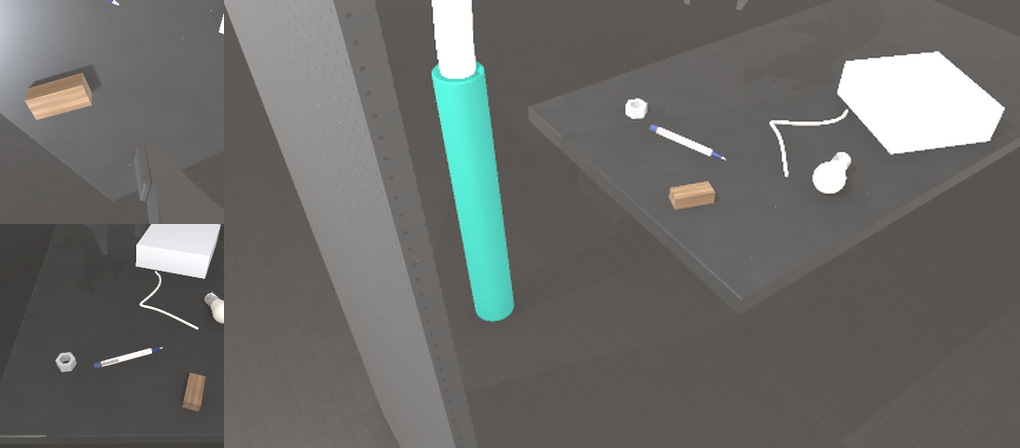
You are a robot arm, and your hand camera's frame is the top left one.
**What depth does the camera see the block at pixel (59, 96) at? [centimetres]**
36.7 centimeters

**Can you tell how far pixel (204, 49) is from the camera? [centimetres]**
36.2 centimeters

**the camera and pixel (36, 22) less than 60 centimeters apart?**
yes

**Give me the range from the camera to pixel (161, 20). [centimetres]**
34.0 centimeters

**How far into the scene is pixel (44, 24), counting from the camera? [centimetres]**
33.6 centimeters

